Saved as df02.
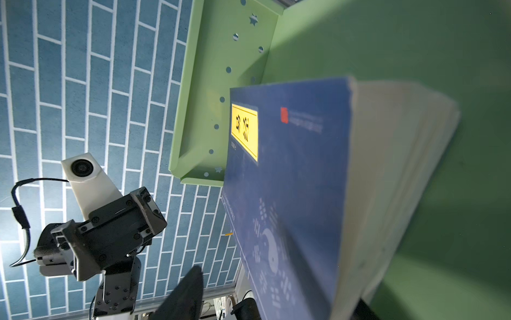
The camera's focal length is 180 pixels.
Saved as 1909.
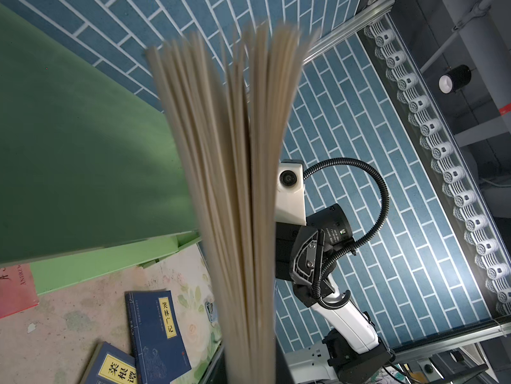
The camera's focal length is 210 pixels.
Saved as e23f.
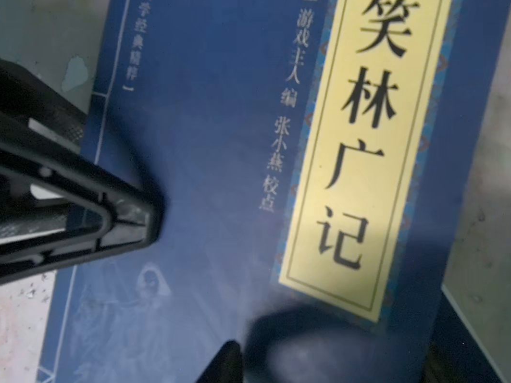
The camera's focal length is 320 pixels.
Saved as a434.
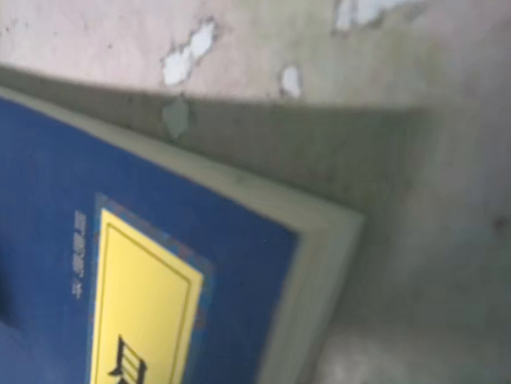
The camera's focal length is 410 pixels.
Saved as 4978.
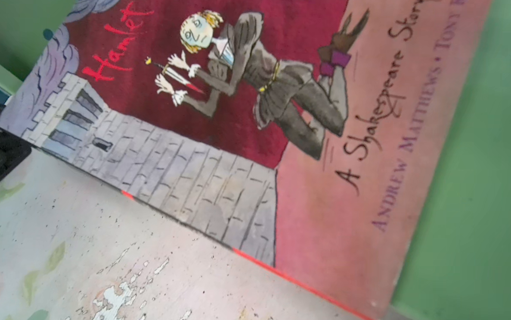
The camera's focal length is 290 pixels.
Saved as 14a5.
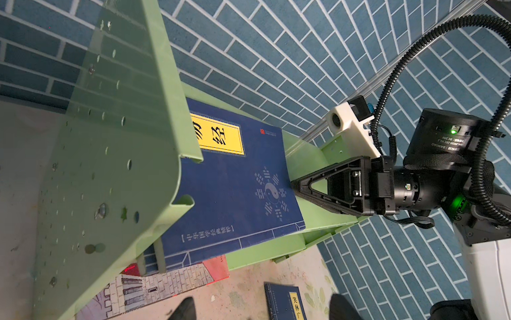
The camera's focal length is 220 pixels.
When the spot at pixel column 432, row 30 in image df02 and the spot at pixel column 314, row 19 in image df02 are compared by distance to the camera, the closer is the spot at pixel column 432, row 30 in image df02.
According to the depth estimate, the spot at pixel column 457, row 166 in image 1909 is 70.2 cm from the camera.
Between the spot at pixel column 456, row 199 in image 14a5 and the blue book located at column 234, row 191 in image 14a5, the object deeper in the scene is the spot at pixel column 456, row 199 in image 14a5.
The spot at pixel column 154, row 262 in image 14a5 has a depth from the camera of 14.0 cm.
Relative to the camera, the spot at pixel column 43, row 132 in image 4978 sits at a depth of 14.1 cm.
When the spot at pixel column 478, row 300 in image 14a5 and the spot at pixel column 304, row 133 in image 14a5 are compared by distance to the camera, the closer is the spot at pixel column 478, row 300 in image 14a5.
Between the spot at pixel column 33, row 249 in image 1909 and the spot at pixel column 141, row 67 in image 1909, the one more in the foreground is the spot at pixel column 33, row 249 in image 1909.
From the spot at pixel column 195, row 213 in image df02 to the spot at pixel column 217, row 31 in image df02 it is 57.7 cm.
